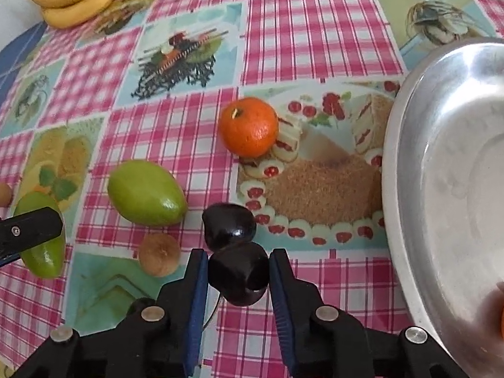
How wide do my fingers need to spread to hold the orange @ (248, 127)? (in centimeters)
3.4

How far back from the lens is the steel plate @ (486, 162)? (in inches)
5.3

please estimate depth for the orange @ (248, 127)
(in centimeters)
16.3

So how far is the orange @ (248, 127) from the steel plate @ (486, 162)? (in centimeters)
15.1

